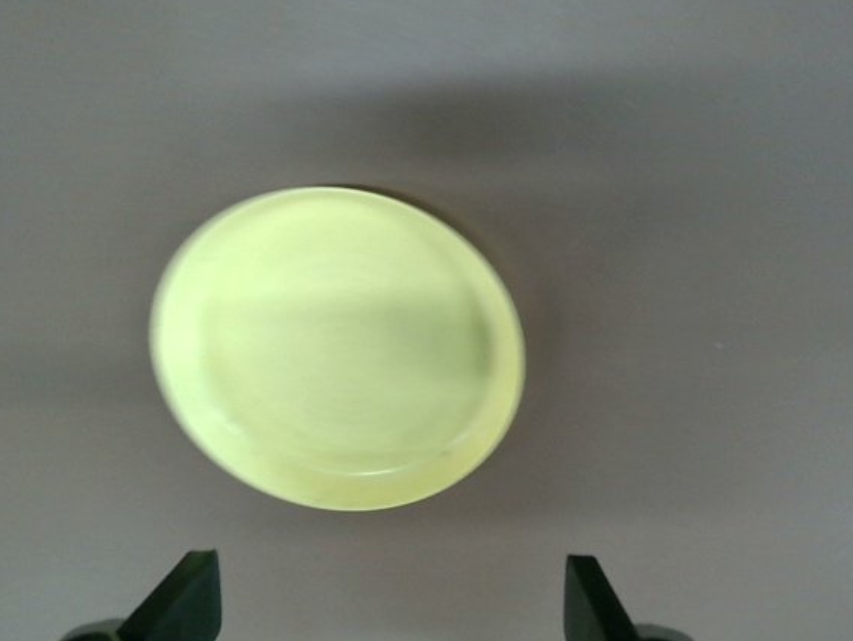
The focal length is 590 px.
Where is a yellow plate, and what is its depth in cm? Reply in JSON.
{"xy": [336, 339], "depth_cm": 31.0}
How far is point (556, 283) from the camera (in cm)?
29.5
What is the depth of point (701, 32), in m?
0.243
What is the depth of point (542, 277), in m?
0.294
